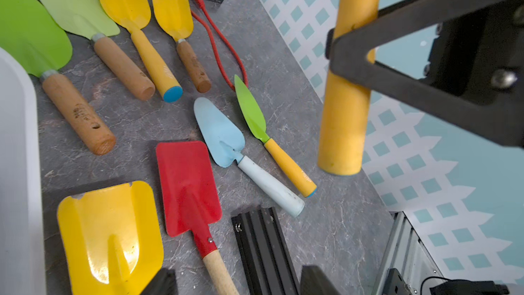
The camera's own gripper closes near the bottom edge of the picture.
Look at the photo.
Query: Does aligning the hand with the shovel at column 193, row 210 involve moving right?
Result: no
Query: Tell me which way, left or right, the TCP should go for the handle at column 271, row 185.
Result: right
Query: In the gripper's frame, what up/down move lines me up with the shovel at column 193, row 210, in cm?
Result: down 8.2
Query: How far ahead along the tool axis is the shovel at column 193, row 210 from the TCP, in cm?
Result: 13.4
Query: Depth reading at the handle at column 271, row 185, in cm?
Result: 32.1
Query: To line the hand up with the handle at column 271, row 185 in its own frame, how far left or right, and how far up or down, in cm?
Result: right 4.8 and down 10.0
